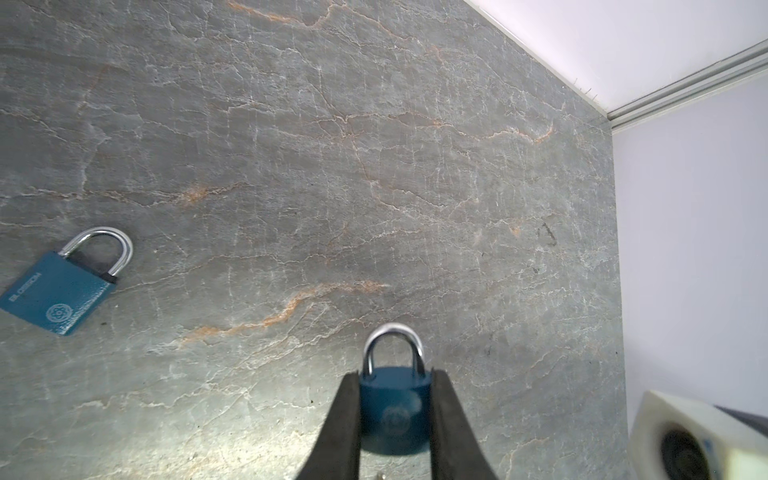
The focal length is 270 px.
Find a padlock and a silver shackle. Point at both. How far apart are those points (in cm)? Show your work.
Padlock: pixel (393, 387), depth: about 8.2 cm
Silver shackle: pixel (100, 231), depth: about 17.8 cm
Offset across the image: about 19.7 cm
Depth offset = 17.8 - 8.2 = 9.6 cm
Straight-line distance = sqrt(offset across the image^2 + depth offset^2) = sqrt(19.7^2 + 9.6^2) = 21.9 cm
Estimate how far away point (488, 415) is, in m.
0.323
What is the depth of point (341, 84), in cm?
28.6
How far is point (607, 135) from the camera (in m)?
0.572
